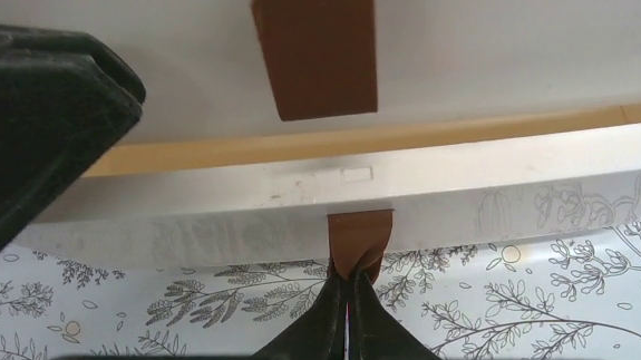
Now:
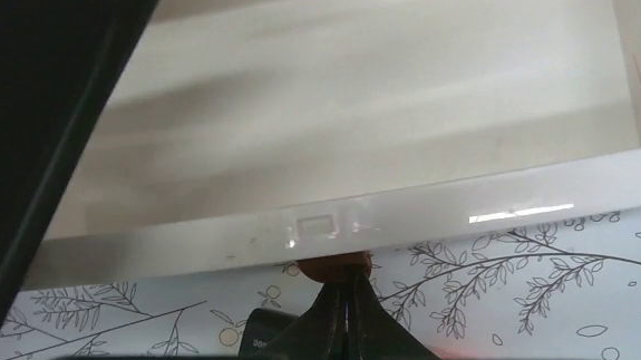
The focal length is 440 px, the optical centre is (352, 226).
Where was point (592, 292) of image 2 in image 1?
[585, 353]
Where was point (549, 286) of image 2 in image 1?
[549, 348]
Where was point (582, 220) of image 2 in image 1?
[574, 292]
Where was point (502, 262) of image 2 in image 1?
[510, 327]
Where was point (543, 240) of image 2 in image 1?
[543, 308]
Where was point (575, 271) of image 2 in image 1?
[571, 335]
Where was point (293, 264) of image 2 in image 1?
hidden
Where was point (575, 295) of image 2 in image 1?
[571, 355]
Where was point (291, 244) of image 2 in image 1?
moved
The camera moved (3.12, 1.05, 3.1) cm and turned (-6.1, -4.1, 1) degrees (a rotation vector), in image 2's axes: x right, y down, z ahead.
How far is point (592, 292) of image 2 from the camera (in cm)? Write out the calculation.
Match in image 1: (585, 353)
Lens distortion: small
Corrected for the turn = (585, 353) rotated by (6.1, 4.1, -1) degrees = (622, 303)
Parallax in x = 622 − 592 = 30 px
Pixels from centre = 622 − 352 = 270 px
Depth = (focal length × move right − pixels from centre × move ahead) ÷ parallax = (440 × 3.12 − 270 × 3.1) ÷ 30 = (1372.8 − 837) ÷ 30 = 535.8 ÷ 30 = 17.9 cm
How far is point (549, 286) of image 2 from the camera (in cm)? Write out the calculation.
Match in image 1: (549, 348)
Lens distortion: small
Corrected for the turn = (549, 348) rotated by (6.1, 4.1, -1) degrees = (585, 298)
Parallax in x = 585 − 549 = 36 px
Pixels from centre = 585 − 352 = 233 px
Depth = (focal length × move right − pixels from centre × move ahead) ÷ parallax = (440 × 3.12 − 233 × 3.1) ÷ 36 = (1372.8 − 722.3) ÷ 36 = 650.5 ÷ 36 = 18.1 cm
